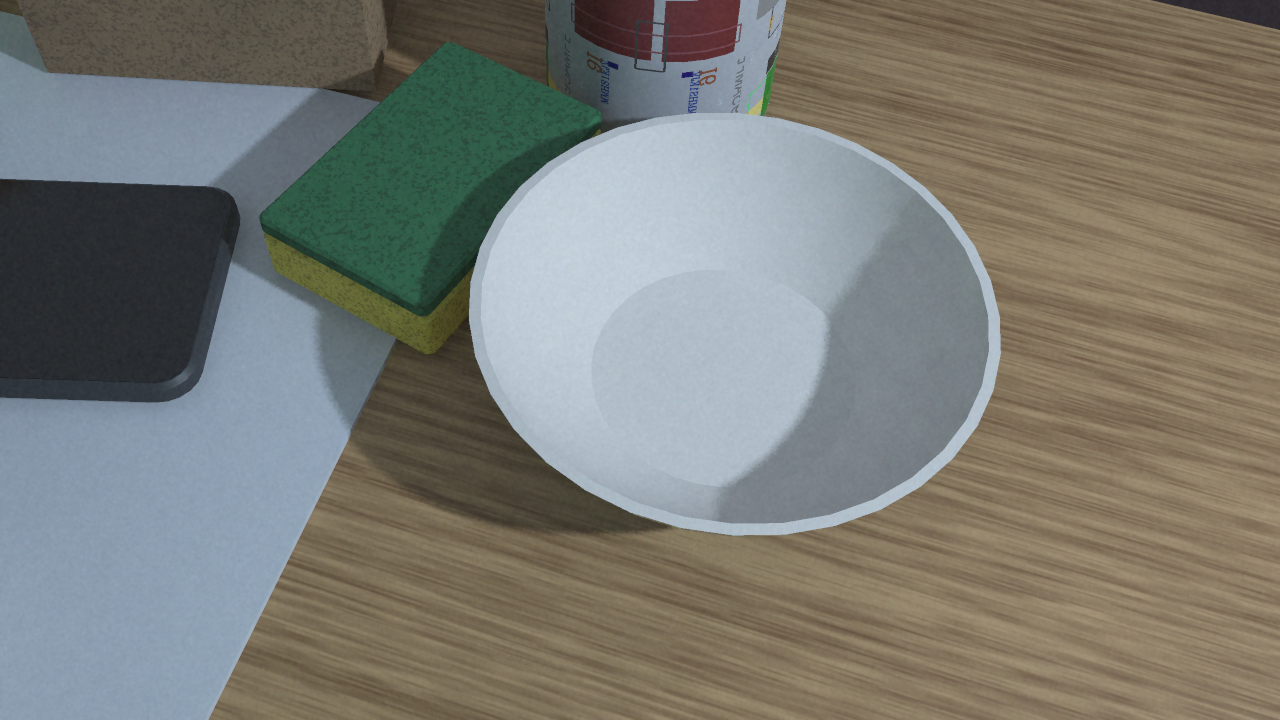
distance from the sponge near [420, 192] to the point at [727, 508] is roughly 12.6 centimetres
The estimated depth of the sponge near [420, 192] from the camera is 36.7 centimetres.
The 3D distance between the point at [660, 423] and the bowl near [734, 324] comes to 4.0 centimetres.
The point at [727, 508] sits 32.7 centimetres from the camera.
